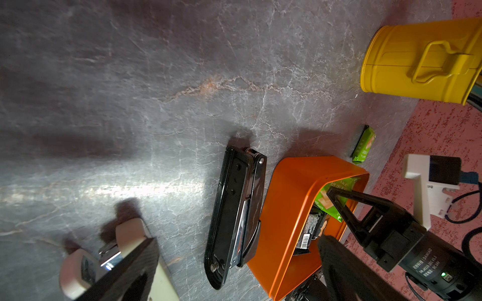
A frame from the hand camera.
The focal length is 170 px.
Would a person facing the camera see the long black metal stapler to the right of the green packet @ <347, 184>?
yes
If someone said the long black metal stapler is farther from the camera than the green packet @ <347, 184>, would they be wrong or right?
wrong
Sweeping a ruler's edge top-to-bottom across the picture, which object does it meet first, the long black metal stapler or the green packet @ <347, 184>?
the green packet
Is less or more of the green packet @ <347, 184> found on the photo's right half than on its left half?
more
Someone ordered these by distance from the lens, farthest first: the long black metal stapler, then the green packet @ <347, 184>. Is that correct or wrong?
wrong
Scanning the photo from top to bottom, which of the long black metal stapler or the green packet @ <347, 184> would you reach first?
the green packet
